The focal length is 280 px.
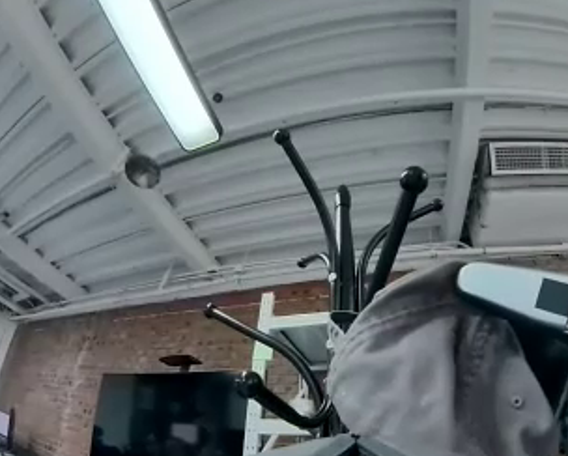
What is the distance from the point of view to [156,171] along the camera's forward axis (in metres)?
1.485

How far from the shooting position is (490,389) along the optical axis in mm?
108

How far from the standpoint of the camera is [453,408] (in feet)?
0.349

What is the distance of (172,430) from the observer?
3.756 ft

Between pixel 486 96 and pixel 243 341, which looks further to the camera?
pixel 243 341

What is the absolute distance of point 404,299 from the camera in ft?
0.526

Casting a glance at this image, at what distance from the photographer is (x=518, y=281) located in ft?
0.400

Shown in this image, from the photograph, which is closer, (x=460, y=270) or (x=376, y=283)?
(x=460, y=270)

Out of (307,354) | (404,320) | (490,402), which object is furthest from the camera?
(307,354)

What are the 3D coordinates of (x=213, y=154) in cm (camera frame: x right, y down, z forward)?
(-43.7, -46.2, 182.9)

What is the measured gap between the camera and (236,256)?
2472mm

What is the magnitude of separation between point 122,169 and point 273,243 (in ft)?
3.885

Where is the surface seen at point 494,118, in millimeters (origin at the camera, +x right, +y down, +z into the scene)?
(1128, -694, 1332)

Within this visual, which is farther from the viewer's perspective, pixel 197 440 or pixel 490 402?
pixel 197 440

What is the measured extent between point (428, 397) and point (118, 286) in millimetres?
3525

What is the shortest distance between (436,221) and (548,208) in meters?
0.787

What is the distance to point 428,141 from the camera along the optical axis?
60.31 inches

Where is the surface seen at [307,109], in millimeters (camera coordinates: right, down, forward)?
(93, -554, 1328)

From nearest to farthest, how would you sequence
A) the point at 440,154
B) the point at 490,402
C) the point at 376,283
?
the point at 490,402
the point at 376,283
the point at 440,154

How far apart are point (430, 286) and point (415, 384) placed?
6.5cm

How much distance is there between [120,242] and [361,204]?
210.3 cm

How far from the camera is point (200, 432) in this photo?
1091 millimetres

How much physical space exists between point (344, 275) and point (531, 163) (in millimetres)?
1541
